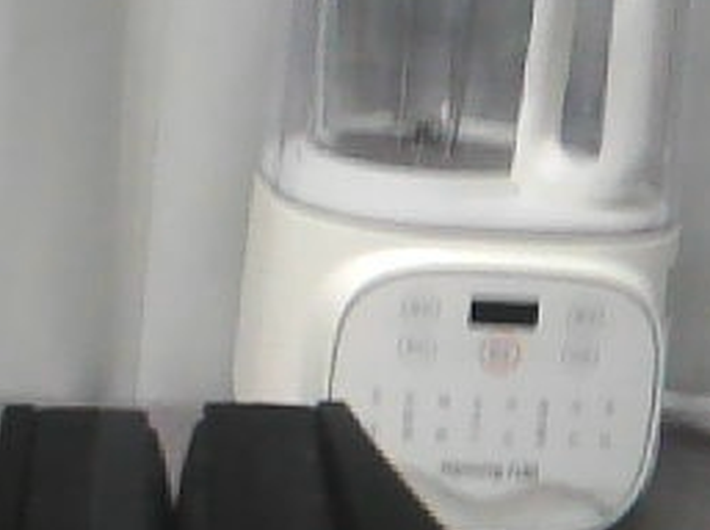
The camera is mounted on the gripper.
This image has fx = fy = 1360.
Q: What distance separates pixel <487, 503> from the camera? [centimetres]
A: 64.9 centimetres
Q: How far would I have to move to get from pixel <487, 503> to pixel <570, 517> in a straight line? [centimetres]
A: 3.9 centimetres
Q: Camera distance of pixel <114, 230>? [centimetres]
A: 79.7 centimetres
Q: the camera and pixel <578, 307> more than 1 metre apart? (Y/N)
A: N
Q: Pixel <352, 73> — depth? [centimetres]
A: 72.7 centimetres
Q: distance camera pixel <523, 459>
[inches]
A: 25.4 inches
